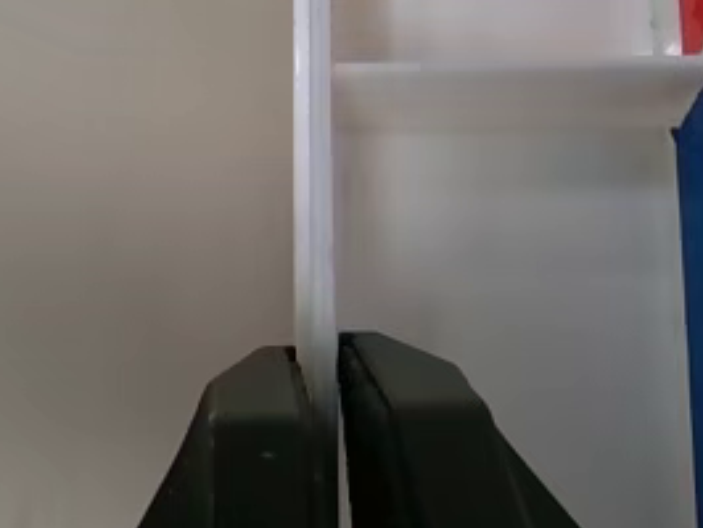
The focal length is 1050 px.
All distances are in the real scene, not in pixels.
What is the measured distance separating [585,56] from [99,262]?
2.34 inches

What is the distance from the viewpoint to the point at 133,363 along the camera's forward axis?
4.39 inches

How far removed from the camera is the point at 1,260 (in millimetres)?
114

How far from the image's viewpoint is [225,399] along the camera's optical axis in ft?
0.260

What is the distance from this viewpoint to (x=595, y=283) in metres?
0.117

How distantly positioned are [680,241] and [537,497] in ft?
0.181

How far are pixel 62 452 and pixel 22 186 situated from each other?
0.101 ft

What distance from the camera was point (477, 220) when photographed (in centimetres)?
11.9

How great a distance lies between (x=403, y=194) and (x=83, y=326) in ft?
0.127

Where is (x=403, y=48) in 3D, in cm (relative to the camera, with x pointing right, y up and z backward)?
(0.6, 2.5, -12.4)

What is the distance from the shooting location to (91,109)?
11.9 centimetres

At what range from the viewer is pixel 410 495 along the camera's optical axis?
0.231 ft

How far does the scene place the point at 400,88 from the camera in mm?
120

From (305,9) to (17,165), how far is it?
0.122 feet

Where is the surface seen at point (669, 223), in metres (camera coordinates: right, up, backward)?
(0.034, 0.004, -0.119)

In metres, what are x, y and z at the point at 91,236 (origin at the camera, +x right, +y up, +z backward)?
(-0.029, 0.003, -0.115)

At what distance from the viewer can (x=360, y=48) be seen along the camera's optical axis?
124 mm

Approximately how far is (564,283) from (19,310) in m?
0.060
